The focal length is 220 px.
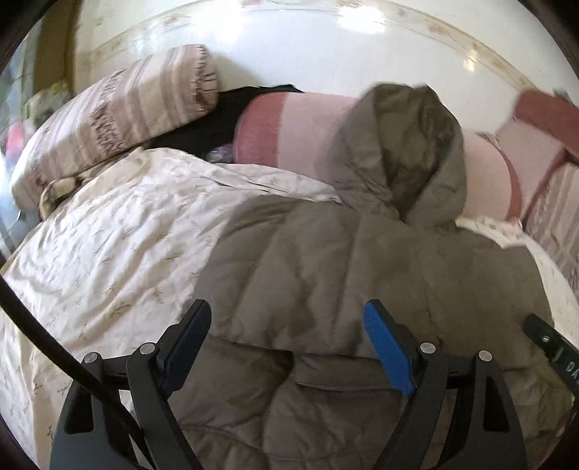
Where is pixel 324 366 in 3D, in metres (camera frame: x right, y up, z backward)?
(0.025, -0.086, -0.135)

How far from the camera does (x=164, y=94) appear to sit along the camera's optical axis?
34.2cm

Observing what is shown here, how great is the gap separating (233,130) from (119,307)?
0.449 m

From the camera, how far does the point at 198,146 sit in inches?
18.39

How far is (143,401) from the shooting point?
42mm

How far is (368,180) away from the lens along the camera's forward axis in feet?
1.058

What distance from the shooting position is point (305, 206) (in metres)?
0.244

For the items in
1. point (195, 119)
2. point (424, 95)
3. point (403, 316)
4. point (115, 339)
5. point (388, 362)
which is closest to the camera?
point (388, 362)

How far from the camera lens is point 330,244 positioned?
19.1 centimetres

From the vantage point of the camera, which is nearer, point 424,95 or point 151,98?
point 424,95

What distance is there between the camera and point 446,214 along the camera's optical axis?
0.304m

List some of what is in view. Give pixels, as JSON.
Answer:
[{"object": "glossy wall", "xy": [326, 47]}]

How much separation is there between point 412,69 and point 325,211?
0.666 m

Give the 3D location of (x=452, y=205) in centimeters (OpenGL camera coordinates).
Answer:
(28.9, 6.2, -30.9)

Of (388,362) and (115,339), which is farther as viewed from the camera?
(115,339)

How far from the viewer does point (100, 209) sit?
0.328 meters

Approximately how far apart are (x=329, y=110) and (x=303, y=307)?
0.408 m

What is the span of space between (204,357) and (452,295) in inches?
8.14
